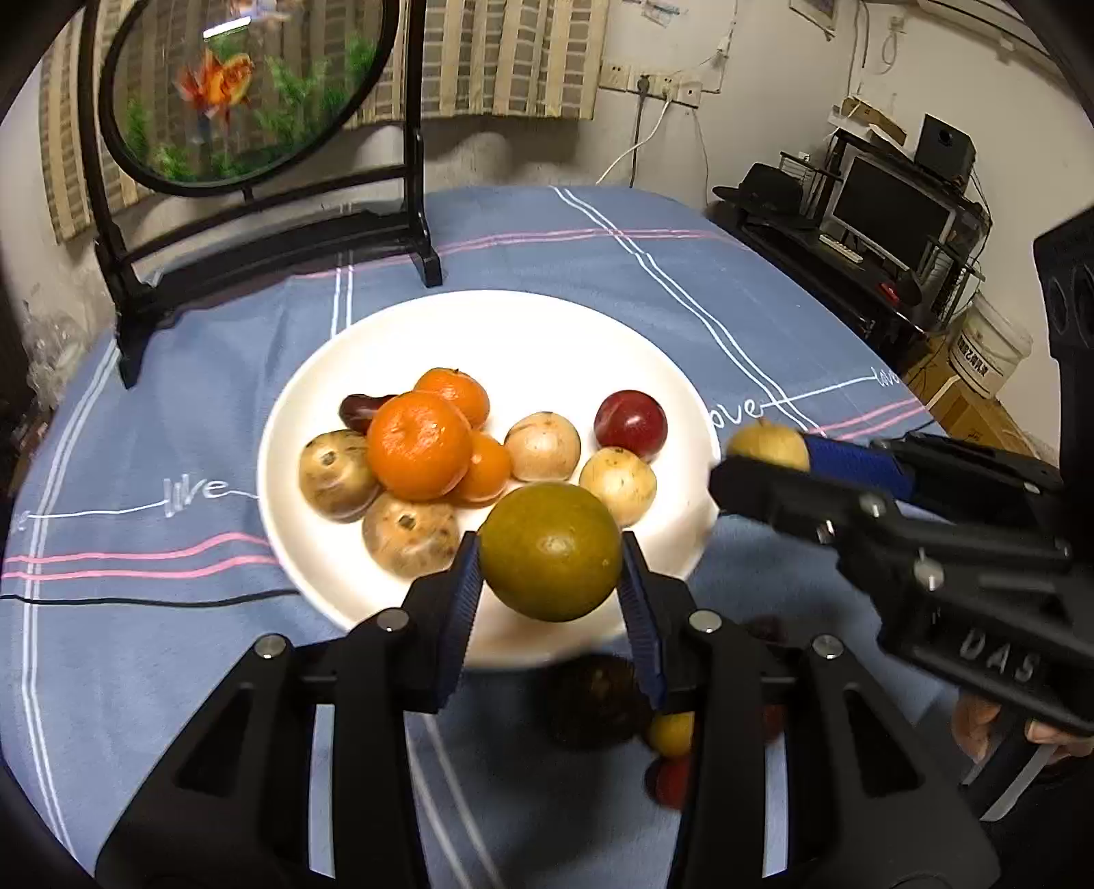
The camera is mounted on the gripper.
Please compute the straight-line distance between the white plate at (x=520, y=329) and the green-yellow fruit at (x=551, y=551).
[A] 15 in
[B] 24 in
[C] 5 in
[D] 9 in
[D] 9 in
I'd like the distance from the camera to the white plate.
[A] 26 in
[B] 12 in
[C] 17 in
[B] 12 in
distance camera the green-yellow fruit
[A] 2 in
[B] 4 in
[C] 8 in
[D] 17 in
[B] 4 in
